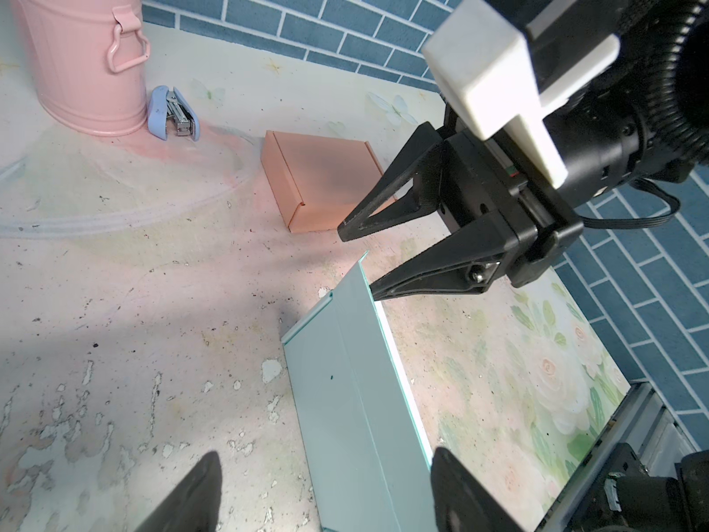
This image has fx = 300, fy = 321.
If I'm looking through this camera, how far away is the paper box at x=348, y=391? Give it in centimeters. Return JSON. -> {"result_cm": 19.0}
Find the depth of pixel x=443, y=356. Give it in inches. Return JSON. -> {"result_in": 15.1}
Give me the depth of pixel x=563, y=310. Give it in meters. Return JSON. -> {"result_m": 0.601}
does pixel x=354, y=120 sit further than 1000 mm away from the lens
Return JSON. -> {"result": false}
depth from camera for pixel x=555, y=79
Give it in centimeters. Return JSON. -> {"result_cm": 11.7}
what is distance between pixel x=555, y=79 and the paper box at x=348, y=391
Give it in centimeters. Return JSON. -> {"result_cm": 17.2}
